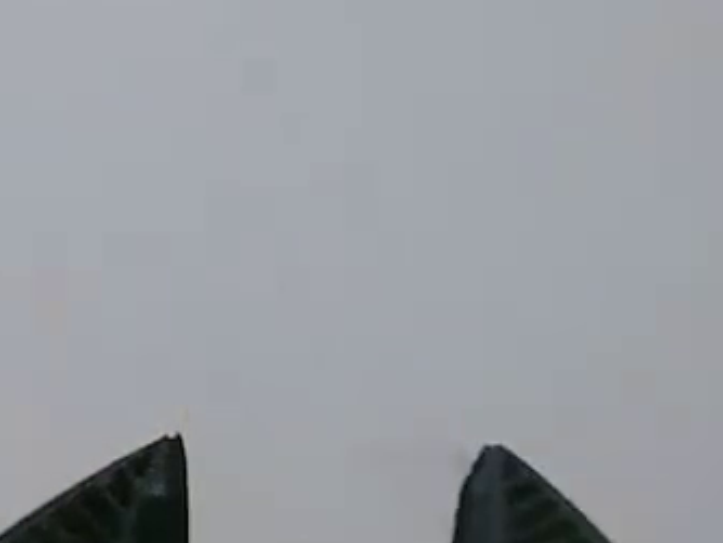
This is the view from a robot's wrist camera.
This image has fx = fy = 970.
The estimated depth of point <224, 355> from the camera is 16.0 inches.
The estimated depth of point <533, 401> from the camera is 14.9 inches.
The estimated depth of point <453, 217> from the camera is 14.6 inches.
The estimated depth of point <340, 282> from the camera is 15.3 inches.
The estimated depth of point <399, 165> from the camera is 14.7 inches.
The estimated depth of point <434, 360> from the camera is 15.1 inches.
